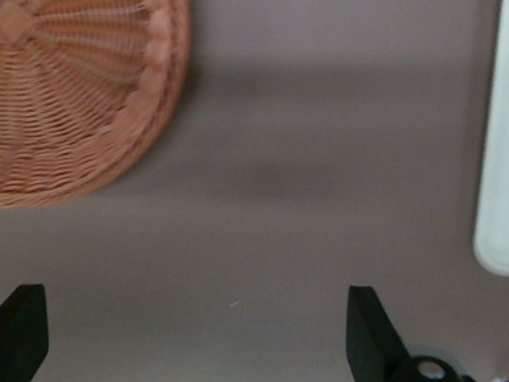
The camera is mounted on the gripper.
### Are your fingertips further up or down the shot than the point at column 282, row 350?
up

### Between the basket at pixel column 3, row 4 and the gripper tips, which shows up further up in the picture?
the basket at pixel column 3, row 4

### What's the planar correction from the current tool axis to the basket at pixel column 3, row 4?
17.7 centimetres to the left, then 11.0 centimetres up

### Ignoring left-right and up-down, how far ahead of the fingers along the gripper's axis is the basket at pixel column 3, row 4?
roughly 27.0 centimetres

